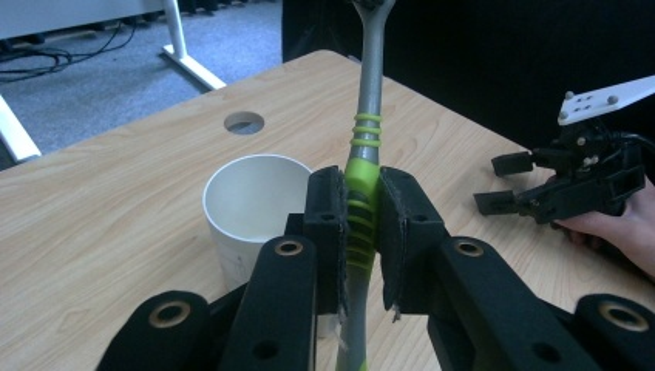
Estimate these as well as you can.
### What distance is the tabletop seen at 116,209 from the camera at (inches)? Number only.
12.2

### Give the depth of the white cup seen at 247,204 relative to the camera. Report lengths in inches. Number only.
10.1

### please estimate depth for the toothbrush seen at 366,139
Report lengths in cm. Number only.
10.1

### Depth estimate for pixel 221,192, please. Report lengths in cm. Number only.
23.1

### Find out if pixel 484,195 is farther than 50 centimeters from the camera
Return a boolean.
false

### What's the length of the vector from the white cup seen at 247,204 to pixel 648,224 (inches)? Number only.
13.6

